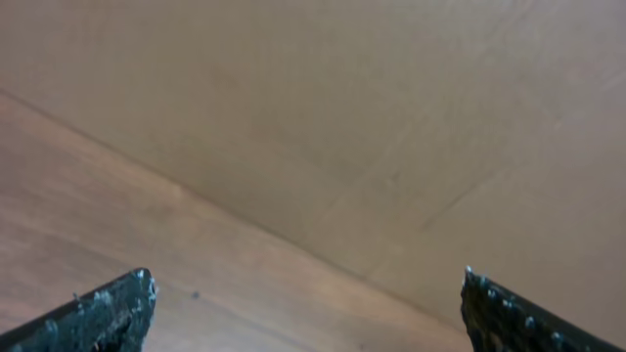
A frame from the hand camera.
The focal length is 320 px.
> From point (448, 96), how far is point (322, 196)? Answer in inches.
9.5 in
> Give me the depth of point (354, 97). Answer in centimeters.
41.5 cm
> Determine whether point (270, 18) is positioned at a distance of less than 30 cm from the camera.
Nope
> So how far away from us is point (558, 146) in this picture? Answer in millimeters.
399 mm
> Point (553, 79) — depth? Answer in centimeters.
35.6 cm
